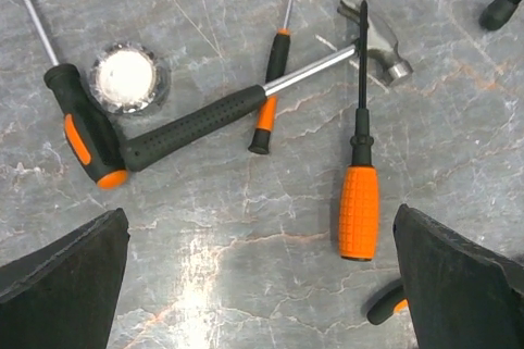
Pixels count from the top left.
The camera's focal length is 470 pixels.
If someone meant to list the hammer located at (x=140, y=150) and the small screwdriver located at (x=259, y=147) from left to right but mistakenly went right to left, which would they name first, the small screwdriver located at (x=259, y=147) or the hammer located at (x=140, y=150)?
the small screwdriver
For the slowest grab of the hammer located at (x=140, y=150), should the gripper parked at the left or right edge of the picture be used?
right
